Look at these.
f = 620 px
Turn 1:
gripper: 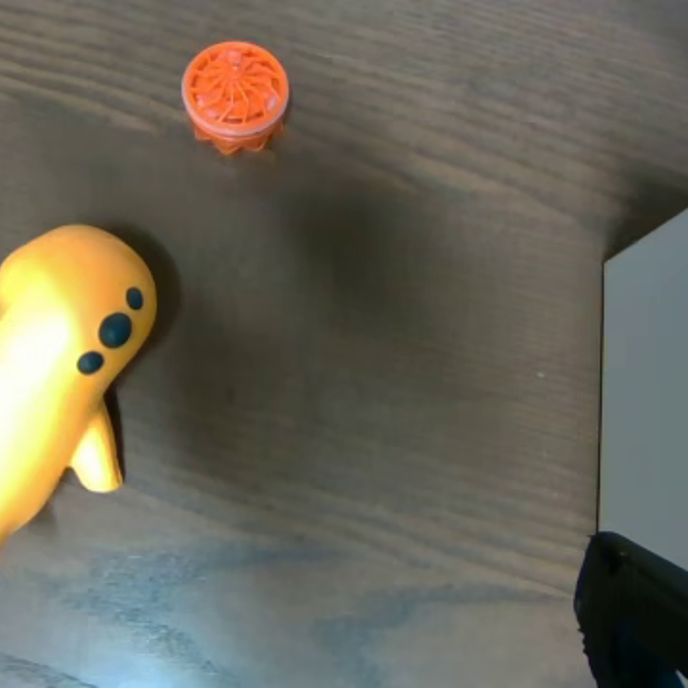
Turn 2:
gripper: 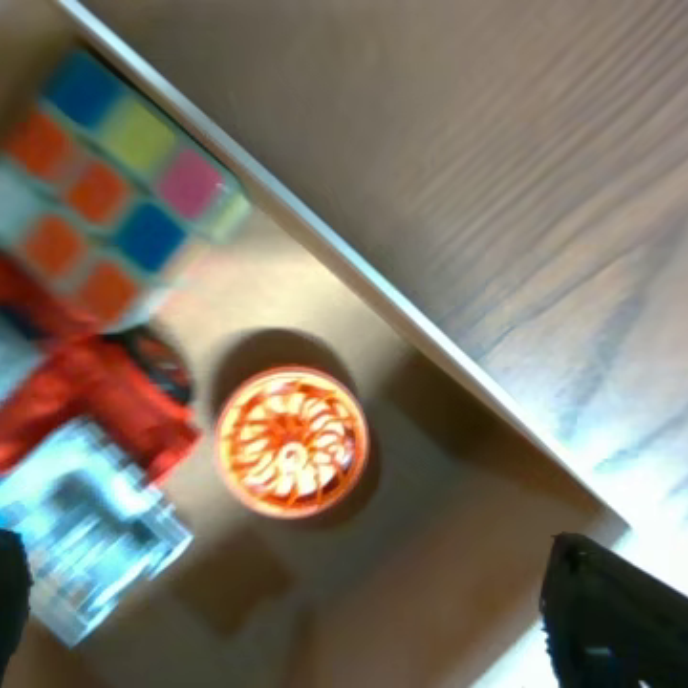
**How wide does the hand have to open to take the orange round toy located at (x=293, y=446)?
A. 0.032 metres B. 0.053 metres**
B. 0.053 metres

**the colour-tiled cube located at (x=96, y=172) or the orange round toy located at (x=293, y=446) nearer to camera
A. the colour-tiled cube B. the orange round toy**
A. the colour-tiled cube

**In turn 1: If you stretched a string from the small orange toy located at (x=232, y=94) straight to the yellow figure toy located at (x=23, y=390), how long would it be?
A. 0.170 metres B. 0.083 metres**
A. 0.170 metres

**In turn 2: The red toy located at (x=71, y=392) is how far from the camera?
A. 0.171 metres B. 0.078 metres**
A. 0.171 metres

